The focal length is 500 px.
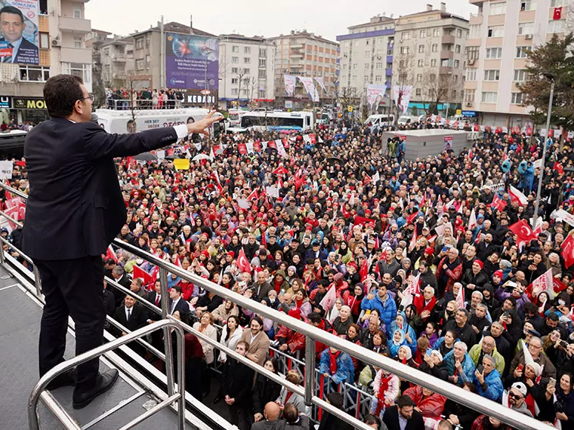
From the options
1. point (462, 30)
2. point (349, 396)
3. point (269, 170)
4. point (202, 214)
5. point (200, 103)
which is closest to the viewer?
point (349, 396)

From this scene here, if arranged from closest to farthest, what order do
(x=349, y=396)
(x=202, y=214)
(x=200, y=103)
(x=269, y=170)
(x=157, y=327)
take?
1. (x=157, y=327)
2. (x=349, y=396)
3. (x=202, y=214)
4. (x=269, y=170)
5. (x=200, y=103)

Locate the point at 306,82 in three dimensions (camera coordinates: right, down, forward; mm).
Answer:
(1490, -10164, 38069)

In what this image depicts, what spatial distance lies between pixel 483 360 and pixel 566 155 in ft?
76.2

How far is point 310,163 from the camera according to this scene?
72.8ft

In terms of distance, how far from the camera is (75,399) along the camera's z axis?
2989 millimetres

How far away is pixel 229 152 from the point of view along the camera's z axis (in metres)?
25.1

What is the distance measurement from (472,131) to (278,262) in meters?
29.1

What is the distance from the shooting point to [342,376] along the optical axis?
235 inches

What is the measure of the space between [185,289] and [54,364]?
5.32 meters

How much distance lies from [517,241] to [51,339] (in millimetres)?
10703

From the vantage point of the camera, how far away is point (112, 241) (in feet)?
9.70

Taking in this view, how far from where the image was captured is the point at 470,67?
179 feet

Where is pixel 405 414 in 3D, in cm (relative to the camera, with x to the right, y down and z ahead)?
(119, 201, 496)

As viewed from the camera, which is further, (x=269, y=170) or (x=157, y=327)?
(x=269, y=170)

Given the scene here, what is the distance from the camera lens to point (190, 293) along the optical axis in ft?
27.8

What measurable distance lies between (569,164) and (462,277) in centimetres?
1697

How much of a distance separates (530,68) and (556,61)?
1.59 m

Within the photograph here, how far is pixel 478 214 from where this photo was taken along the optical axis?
13.5 meters

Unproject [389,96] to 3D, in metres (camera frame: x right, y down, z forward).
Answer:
(15.72, -18.13, 75.82)

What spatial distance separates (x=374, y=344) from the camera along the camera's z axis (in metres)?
6.47

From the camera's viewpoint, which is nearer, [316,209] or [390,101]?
[316,209]

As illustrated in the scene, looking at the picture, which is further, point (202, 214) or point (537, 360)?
point (202, 214)
